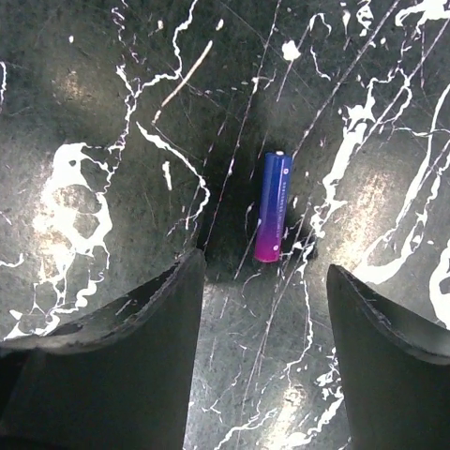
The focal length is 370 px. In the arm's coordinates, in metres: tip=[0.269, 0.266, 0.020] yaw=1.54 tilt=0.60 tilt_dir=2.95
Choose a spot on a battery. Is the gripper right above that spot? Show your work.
Battery: at (277, 163)
Going straight down, the gripper lands at: (261, 266)
Gap right in the picture ≈ 0.007 m
Gap up in the picture ≈ 0.044 m
Picture right, in the arm's axes = (cos(yaw), sin(yaw)) = (cos(1.54), sin(1.54)) = (0.031, 1.000)
Picture up, in the arm's axes = (-sin(yaw), cos(yaw)) = (-1.000, 0.031)
Move = gap right × picture right + gap up × picture up = 0.007 × (0.031, 1.000) + 0.044 × (-1.000, 0.031) = (-0.044, 0.008) m
New position = tip + move = (0.269, 0.266) + (-0.044, 0.008) = (0.225, 0.274) m
Distance to move = √((-0.044)² + 0.008²) = 0.045 m
Lined up (within 0.02 m)? 0.045 ≥ 0.02, so no
